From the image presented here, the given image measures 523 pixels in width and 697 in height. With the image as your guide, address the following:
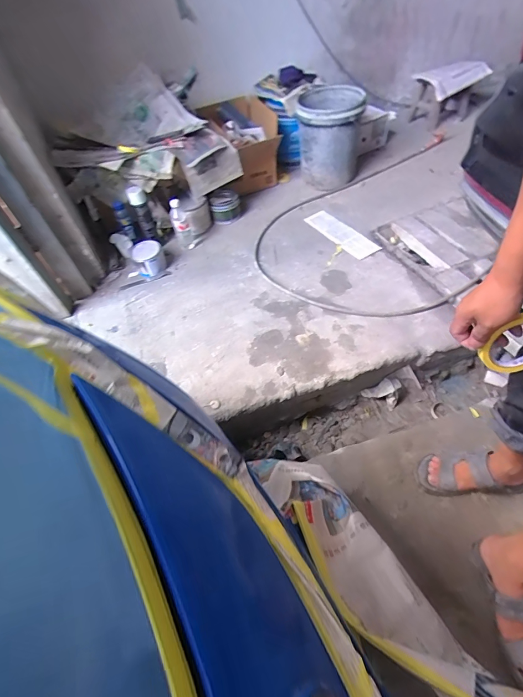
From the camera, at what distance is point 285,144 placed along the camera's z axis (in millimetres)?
2145

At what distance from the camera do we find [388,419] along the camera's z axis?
4.156 feet

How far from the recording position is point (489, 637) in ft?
2.329

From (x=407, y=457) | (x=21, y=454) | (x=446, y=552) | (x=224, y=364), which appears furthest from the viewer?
(x=224, y=364)

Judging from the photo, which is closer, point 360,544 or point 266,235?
point 360,544

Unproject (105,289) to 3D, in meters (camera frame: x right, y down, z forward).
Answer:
(-0.706, -0.267, 1.611)

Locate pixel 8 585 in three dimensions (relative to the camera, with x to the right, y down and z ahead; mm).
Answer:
(-172, 161, 241)

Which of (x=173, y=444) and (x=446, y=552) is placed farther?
(x=446, y=552)

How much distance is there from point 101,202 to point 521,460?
177.0 cm

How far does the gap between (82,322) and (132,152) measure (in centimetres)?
75.5

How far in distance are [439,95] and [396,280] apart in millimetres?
1557

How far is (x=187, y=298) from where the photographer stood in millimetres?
1515

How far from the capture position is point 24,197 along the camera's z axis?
3.939 feet

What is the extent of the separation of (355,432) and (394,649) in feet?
2.760

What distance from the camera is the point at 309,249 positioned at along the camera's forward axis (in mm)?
1625

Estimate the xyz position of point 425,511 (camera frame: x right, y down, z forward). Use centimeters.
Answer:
(40.5, 40.2, 87.6)

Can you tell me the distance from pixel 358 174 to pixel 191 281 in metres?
1.227

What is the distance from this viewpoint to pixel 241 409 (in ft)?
3.746

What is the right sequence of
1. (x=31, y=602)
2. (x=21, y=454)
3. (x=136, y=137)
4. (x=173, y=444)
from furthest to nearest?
(x=136, y=137) > (x=173, y=444) > (x=21, y=454) > (x=31, y=602)

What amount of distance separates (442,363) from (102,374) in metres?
1.249

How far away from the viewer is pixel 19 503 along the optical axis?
273 mm

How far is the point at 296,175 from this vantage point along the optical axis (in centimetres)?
224.1

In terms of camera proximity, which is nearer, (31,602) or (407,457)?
(31,602)
